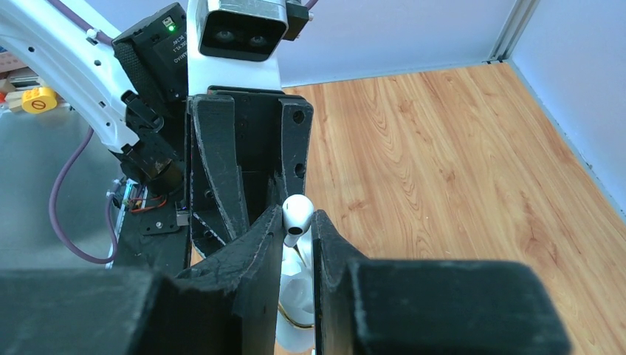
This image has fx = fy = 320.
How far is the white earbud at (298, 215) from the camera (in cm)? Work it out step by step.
True size: about 1.8 cm
Opposite edges: (297, 194), (300, 235)
Size in pixels = sqrt((300 - 297)^2 + (235 - 194)^2) = 41 px
Distance = focal length * true size / size in pixels = 320 * 1.8 / 41 = 14.0 cm
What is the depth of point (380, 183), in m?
0.57
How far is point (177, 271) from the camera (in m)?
0.50
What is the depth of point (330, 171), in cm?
59.4
